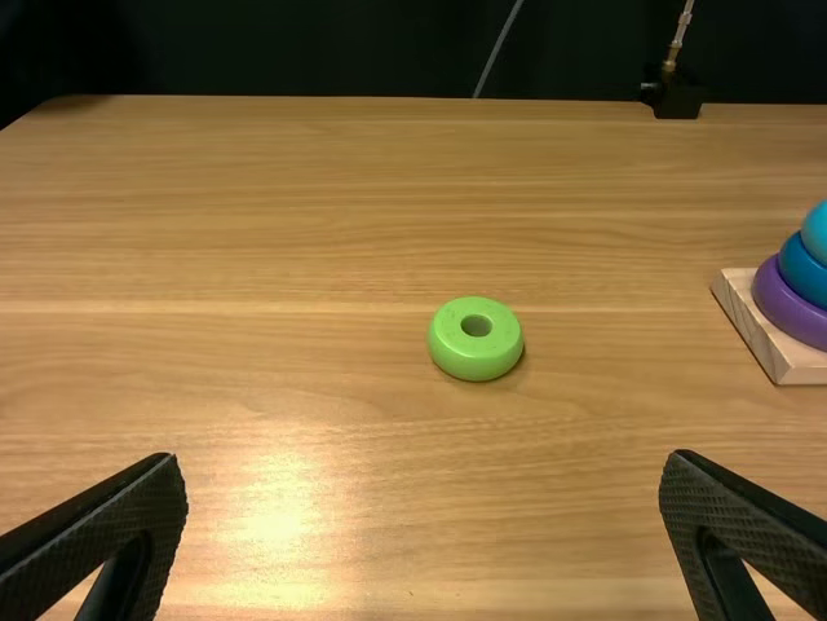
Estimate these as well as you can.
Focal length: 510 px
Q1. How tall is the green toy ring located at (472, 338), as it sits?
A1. 2.0 centimeters

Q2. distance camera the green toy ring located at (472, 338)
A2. 26.8 centimeters

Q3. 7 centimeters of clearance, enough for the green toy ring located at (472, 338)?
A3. yes

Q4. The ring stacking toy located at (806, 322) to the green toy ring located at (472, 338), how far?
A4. 17.5 centimeters

